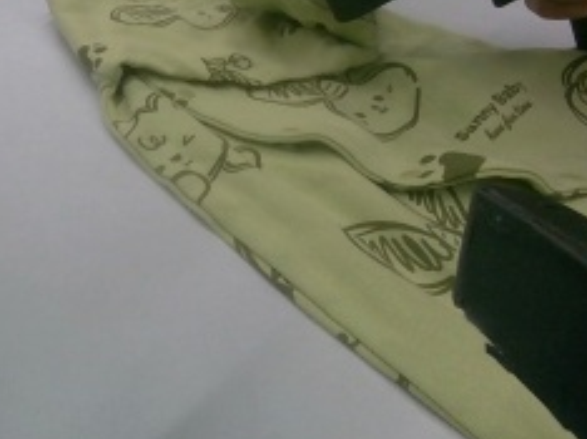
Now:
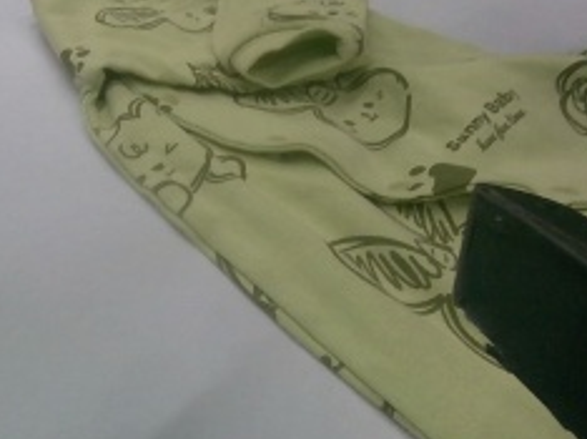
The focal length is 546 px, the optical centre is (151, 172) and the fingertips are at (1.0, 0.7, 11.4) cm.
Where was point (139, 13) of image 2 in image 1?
[152, 11]
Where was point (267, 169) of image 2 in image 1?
[281, 158]
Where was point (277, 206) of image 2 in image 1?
[292, 194]
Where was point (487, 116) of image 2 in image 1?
[495, 107]
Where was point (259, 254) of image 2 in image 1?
[276, 239]
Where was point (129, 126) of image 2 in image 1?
[146, 119]
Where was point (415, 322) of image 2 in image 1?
[428, 301]
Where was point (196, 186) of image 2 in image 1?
[214, 176]
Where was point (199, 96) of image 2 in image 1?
[213, 90]
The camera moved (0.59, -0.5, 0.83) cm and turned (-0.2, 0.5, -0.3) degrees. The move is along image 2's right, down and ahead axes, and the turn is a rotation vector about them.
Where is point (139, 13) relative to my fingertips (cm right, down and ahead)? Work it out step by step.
Same point in image 1: (152, 11)
Lens distortion: small
With the camera's turn undone = (152, 11) rotated by (0.2, -0.5, 0.3) degrees = (148, 9)
Shift in x = 148 - 139 = 9 px, too small to triangulate
Depth by eye ≈ 34.8 cm
Right of the camera = (x - centre x) * depth / focal length = (139 - 151) * 34.8 / 546 = -0.8 cm
Down from the camera = (y - centre y) * depth / focal length = (13 - 172) * 34.8 / 546 = -10.1 cm
Offset = (right, down, depth) - fingertips = (-0.8, -10.1, 34.8) - (1.0, 0.7, 11.4) = (-1.8, -10.8, 23.4) cm
Would the fingertips close on that exact spot? no
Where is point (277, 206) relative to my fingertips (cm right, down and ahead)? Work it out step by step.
Same point in image 1: (292, 194)
Lens distortion: small
With the camera's turn undone = (292, 194) rotated by (0.2, -0.5, 0.3) degrees = (287, 193)
Shift in y = 193 - 206 = -13 px
Pixels from centre = 193 - 172 = 21 px
Depth = (focal length * move down - pixels from centre * move ahead) / shift = (546 * (-0.5) - 21 * 0.83) / (-13) = (-273 - 17.43) / (-13) = -290.43 / (-13) = 22.3 cm
Right of the camera = (x - centre x) * depth / focal length = (277 - 151) * 22.3 / 546 = 5.1 cm
Down from the camera = (y - centre y) * depth / focal length = (206 - 172) * 22.3 / 546 = 1.4 cm
Offset = (right, down, depth) - fingertips = (5.1, 1.4, 22.3) - (1.0, 0.7, 11.4) = (4.1, 0.7, 10.9) cm
Would the fingertips close on that exact spot? no
